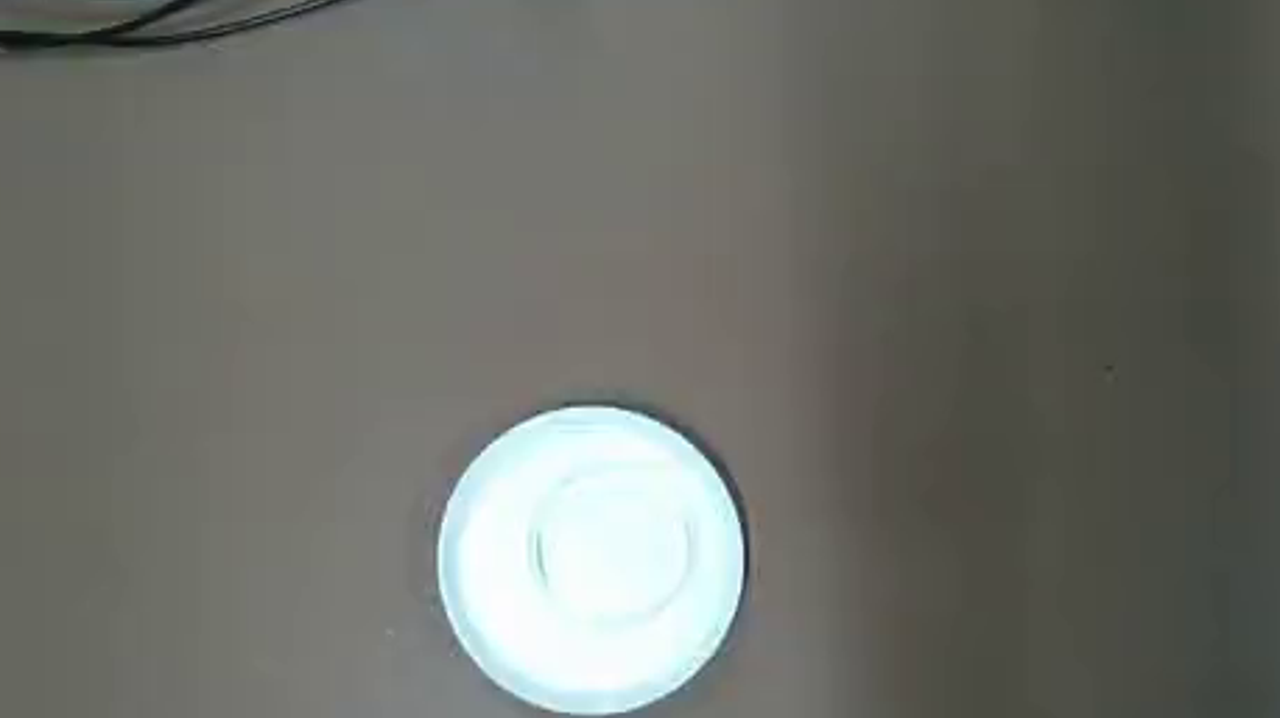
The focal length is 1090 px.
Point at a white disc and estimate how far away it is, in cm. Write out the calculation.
Location: (588, 540)
Edge pixels: (592, 406), (592, 713)
Span in the image = 713 - 406 = 307 px
True span ≈ 18.5 cm
Distance from the camera = focal length * true span / span in the image = 1090 * 18.5 / 307 = 65.7 cm
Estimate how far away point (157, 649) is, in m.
0.675
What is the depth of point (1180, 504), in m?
0.657
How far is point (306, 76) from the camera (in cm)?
68.9
